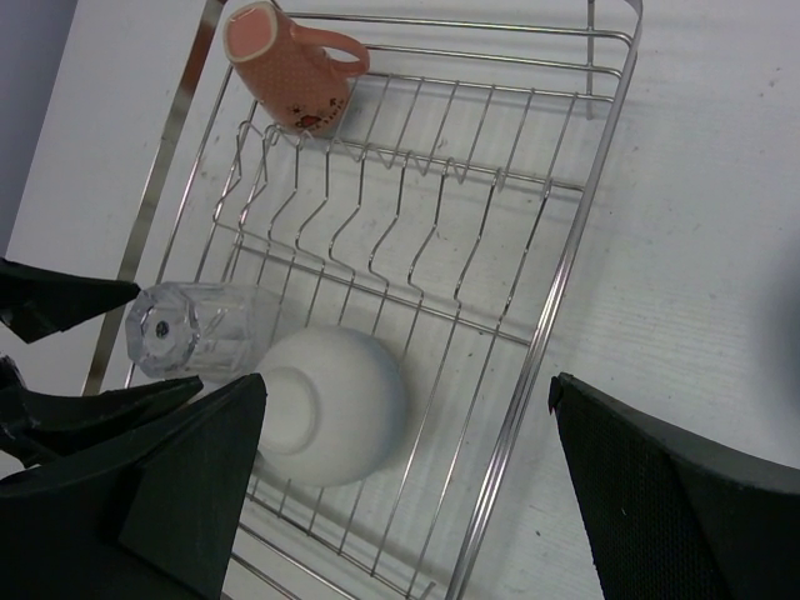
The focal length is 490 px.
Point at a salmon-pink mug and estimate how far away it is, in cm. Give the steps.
Position in the image: (279, 56)
Opposite edges: (224, 28), (347, 99)
Size in the image = √((347 − 224)² + (99 − 28)²) = 142 px
Physical size ≈ 10.1 cm
Distance from the camera = focal length × physical size / size in the image = 490 × 10.1 / 142 = 34.9 cm
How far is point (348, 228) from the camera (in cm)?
41.9
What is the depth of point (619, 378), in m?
0.324
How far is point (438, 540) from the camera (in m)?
0.358
